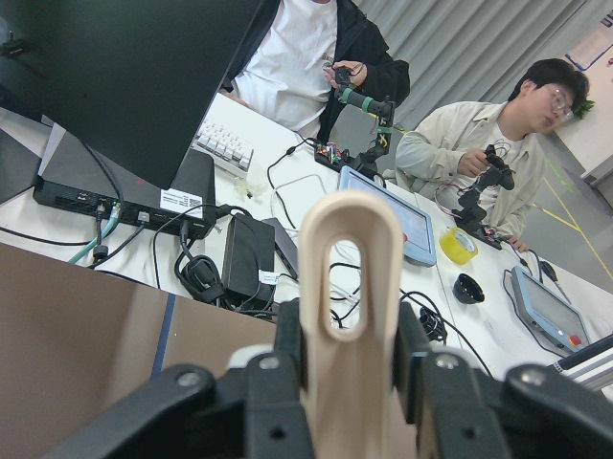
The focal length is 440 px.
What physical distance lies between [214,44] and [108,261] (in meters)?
0.341

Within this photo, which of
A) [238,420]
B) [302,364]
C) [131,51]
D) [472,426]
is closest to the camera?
[472,426]

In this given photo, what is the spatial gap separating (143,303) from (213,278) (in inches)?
5.90

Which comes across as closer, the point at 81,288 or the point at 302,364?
the point at 302,364

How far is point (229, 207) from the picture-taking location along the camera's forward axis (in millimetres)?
847

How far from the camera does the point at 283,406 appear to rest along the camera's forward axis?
0.297 feet

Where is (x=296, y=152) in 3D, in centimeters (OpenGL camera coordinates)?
(-3.9, 20.7, -120.8)

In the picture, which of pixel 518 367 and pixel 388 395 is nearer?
pixel 518 367

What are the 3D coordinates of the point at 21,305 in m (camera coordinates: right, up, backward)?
(-0.308, -0.083, -0.470)

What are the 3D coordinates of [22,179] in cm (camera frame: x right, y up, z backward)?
(-40.8, 6.9, -62.6)

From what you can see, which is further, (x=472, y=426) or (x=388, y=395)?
(x=388, y=395)

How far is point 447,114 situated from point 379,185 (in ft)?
2.001

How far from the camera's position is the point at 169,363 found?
0.519 meters

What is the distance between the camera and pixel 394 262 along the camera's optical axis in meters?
0.138

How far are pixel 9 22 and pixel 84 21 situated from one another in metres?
0.108

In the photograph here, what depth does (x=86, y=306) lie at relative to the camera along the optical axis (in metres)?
0.510

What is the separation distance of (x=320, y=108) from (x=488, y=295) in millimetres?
861

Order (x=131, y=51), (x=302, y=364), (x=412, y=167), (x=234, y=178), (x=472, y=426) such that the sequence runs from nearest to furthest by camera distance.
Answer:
(x=472, y=426), (x=302, y=364), (x=131, y=51), (x=234, y=178), (x=412, y=167)

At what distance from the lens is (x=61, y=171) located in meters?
0.619

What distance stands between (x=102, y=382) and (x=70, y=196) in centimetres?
28.4

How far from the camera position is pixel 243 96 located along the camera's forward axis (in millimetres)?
1488

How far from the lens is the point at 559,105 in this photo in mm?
1499

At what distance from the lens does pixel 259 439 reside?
3.20 inches
